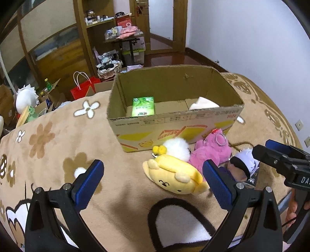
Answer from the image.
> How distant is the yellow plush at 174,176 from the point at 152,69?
218 mm
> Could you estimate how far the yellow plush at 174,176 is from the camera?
148 mm
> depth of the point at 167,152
192 mm
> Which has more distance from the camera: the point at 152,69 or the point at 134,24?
the point at 134,24
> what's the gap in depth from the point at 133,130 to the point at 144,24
1066 mm
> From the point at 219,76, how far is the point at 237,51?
1290 mm
